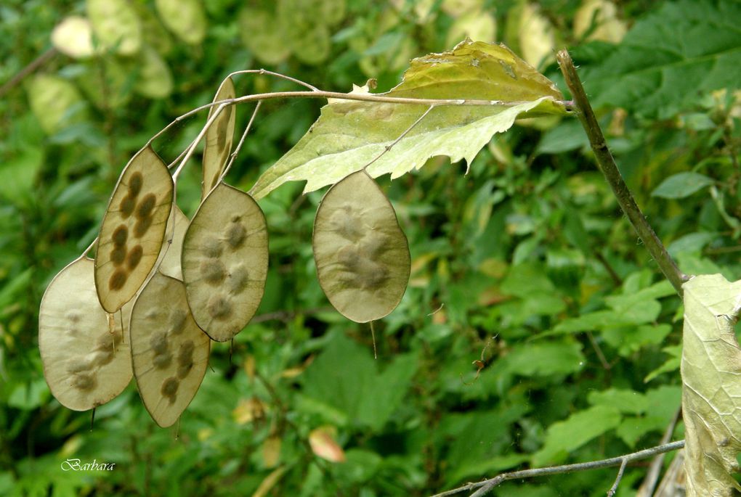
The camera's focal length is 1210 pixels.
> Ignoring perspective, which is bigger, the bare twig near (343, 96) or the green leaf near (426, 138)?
the bare twig
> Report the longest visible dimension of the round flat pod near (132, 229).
approx. 4.4 centimetres
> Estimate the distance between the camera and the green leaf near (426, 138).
approx. 33.5 centimetres
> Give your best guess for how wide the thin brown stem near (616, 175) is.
approx. 0.4 centimetres
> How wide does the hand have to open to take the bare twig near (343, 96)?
approx. 0.2 centimetres
